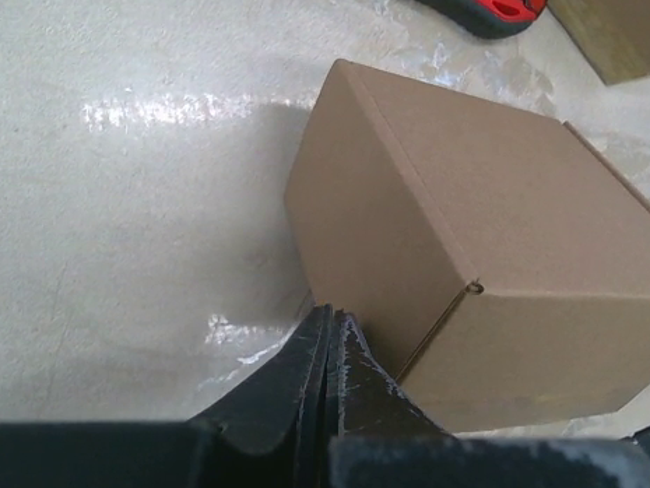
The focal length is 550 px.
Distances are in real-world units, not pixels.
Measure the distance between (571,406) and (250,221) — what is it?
13.2 cm

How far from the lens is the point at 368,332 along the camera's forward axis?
146mm

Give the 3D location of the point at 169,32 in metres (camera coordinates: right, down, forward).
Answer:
(-0.055, -0.076, 0.198)

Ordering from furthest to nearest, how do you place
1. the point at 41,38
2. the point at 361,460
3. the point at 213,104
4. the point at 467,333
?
the point at 213,104 > the point at 41,38 > the point at 467,333 > the point at 361,460

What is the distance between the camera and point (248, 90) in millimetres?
210

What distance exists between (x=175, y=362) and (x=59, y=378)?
0.124 feet

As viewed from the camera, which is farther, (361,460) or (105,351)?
(105,351)

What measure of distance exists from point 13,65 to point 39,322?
0.084 m

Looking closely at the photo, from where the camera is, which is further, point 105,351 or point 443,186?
point 105,351

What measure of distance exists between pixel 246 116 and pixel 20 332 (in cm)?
10.7

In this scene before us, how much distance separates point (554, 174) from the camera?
0.171 meters

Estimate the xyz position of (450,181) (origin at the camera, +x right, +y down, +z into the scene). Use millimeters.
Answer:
(33, -17, 142)

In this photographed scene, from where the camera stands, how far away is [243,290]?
0.704 ft

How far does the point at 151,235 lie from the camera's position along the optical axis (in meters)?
0.200

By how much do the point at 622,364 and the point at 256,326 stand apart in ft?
0.429

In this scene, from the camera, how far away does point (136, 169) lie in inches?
7.74

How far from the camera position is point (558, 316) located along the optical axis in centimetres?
12.9

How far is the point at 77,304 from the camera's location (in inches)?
7.55

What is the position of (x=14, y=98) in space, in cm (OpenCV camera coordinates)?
(-10.0, -4.7, 18.1)

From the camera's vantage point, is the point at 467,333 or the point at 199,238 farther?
the point at 199,238

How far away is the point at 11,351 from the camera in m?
0.185

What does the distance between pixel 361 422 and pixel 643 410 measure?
12.33 inches

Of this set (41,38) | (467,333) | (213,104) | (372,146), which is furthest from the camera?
(213,104)
